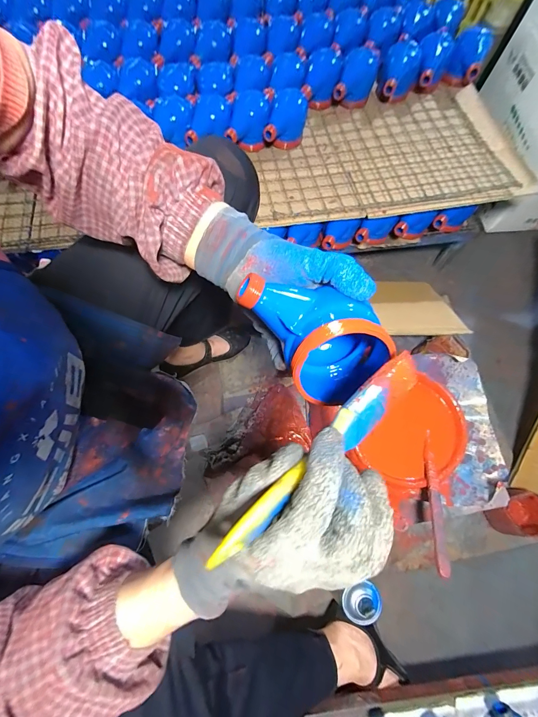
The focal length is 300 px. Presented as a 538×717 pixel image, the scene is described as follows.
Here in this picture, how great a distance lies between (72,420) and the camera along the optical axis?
268mm

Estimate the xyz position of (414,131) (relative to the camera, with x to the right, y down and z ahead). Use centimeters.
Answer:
(33.1, -51.9, 81.0)

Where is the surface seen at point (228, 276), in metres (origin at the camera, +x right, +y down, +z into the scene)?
(-0.039, -0.069, 0.281)

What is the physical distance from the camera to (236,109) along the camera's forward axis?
706mm

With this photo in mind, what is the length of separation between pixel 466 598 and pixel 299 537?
77.7 centimetres

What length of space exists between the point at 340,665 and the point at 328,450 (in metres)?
0.54

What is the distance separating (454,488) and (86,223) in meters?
0.60

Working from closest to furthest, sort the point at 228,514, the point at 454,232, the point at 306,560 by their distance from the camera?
the point at 306,560 < the point at 228,514 < the point at 454,232

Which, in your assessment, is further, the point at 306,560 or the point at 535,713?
the point at 535,713

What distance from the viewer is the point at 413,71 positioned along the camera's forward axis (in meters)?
0.81

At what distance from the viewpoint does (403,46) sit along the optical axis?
2.663 feet

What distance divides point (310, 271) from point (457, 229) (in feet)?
2.43

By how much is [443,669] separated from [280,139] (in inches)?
45.60

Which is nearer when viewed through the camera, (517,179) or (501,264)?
(517,179)

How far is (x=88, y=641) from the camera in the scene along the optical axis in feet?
0.59

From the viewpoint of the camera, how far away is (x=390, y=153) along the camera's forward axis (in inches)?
30.29

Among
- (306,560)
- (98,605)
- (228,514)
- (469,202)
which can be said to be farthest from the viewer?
(469,202)

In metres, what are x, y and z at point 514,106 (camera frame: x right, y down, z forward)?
(0.627, -0.638, 0.924)

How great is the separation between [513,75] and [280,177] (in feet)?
2.37

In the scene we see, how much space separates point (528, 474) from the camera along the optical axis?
66.4 cm

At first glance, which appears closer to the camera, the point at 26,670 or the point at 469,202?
the point at 26,670

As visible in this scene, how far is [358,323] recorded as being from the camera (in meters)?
0.22

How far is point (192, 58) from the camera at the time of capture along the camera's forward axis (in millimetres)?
780
